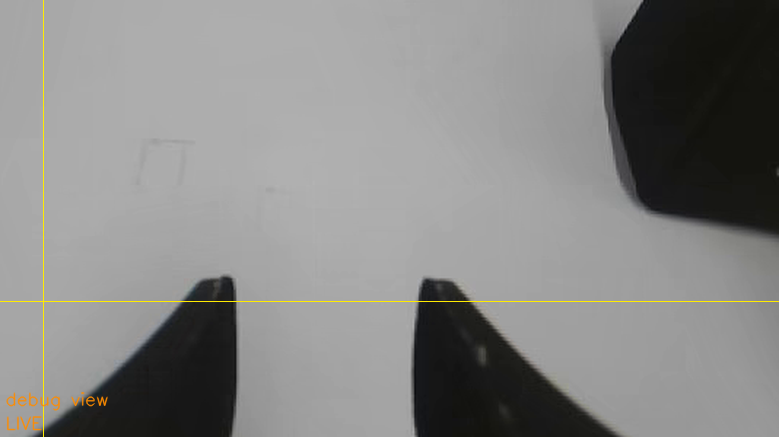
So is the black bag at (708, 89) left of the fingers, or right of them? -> Right
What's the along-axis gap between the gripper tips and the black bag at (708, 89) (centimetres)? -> Roughly 20.1 centimeters
